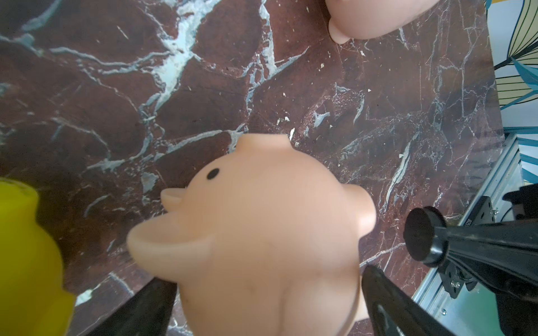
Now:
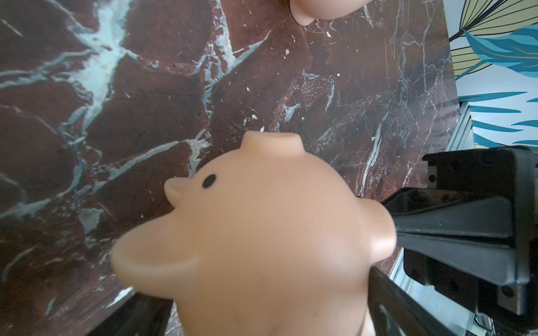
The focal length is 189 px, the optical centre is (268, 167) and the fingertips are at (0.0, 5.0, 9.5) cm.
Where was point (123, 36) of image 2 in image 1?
[193, 43]
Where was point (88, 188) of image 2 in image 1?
[151, 156]
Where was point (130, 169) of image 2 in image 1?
[183, 147]
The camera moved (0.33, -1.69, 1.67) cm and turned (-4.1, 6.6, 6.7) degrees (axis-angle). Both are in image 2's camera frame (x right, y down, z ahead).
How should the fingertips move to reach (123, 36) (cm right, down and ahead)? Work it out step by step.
Match in image 1: (193, 43)
Lens distortion: small
Without the rotation = (193, 43) rotated by (4.1, -6.6, -6.7) degrees = (145, 26)
Parallax in x = 145 - 123 = 22 px
Pixels from centre = 145 - 268 = -123 px
Depth = (focal length * move right - pixels from centre * move ahead) / parallax = (189 * 0.33 - (-123) * 1.67) / 22 = (62.37 - (-205.41)) / 22 = 267.78 / 22 = 12.2 cm
Right of the camera ~ -9.4 cm
Down from the camera ~ -8.0 cm
From the fingertips = (right, down, depth) - fingertips = (-9.4, -8.0, 12.2) - (0.0, 5.0, 9.5) = (-9.4, -13.0, 2.7) cm
Would the fingertips close on that exact spot? no
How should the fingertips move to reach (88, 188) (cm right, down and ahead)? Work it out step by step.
Match in image 1: (151, 156)
Lens distortion: small, but non-square pixels can throw off triangulation
Estimated depth ~ 10.8 cm
Right of the camera = (x - centre x) * depth / focal length = (88 - 268) * 10.8 / 189 = -10.3 cm
Down from the camera = (y - centre y) * depth / focal length = (188 - 167) * 10.8 / 189 = 1.2 cm
From the fingertips = (right, down, depth) - fingertips = (-10.3, 1.2, 10.8) - (0.0, 5.0, 9.5) = (-10.3, -3.8, 1.3) cm
Would the fingertips close on that exact spot? no
